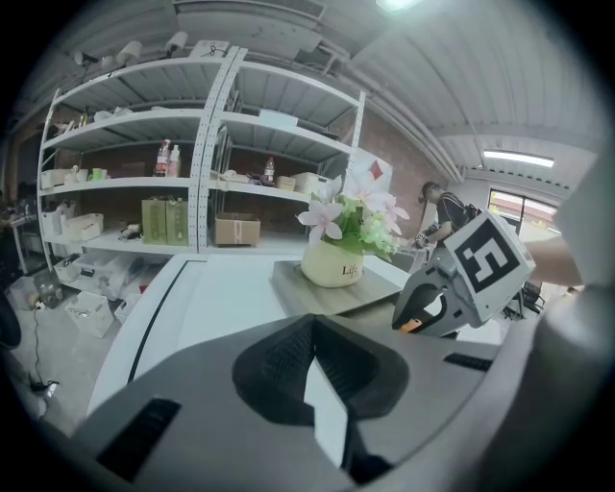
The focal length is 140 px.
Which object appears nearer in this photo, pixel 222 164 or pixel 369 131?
pixel 222 164

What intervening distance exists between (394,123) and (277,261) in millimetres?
2649

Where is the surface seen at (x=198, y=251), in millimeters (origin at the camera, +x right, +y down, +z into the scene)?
(-719, 36, 809)

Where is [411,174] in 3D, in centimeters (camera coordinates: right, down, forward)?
(184.2, -128.5, 213.9)

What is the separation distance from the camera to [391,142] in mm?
1806

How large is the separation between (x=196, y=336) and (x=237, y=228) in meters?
0.798

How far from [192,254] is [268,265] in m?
0.235

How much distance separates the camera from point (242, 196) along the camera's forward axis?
1351 mm

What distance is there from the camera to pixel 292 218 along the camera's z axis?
5.348ft

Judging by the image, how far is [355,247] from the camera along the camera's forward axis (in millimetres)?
172

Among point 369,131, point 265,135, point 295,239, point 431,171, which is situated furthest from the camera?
point 431,171

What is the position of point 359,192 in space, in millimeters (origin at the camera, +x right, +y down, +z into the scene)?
(66, -69, 176)

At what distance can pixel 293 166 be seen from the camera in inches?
56.02

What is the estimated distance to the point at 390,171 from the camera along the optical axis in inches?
47.43

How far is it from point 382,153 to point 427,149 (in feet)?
3.885

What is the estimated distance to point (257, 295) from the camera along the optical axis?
269mm

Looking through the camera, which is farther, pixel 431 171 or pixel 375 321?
pixel 431 171

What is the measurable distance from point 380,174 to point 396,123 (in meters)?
1.378

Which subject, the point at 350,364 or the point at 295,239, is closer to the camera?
the point at 350,364

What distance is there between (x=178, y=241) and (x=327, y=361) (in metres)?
1.095

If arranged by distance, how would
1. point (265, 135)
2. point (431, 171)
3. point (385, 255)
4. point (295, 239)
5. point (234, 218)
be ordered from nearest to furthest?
point (385, 255) < point (265, 135) < point (234, 218) < point (295, 239) < point (431, 171)

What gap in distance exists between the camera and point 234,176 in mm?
823

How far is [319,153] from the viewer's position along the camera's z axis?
1128 millimetres
